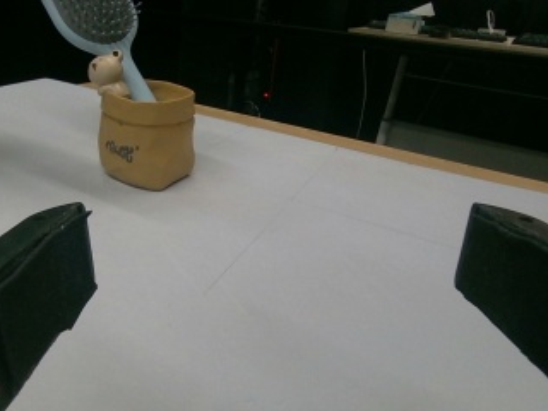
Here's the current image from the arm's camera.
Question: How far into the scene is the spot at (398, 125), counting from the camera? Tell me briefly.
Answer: Depth: 1671 mm.

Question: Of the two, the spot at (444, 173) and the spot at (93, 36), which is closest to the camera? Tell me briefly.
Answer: It looks like the spot at (93, 36) is nearer.

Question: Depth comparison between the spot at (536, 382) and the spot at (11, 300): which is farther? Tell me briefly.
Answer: the spot at (536, 382)

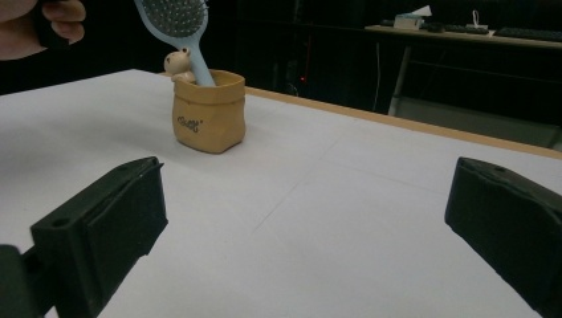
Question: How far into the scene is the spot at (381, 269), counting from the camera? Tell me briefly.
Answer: Depth: 197 mm.

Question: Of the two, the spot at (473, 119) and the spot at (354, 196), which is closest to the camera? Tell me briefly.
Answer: It looks like the spot at (354, 196) is nearer.

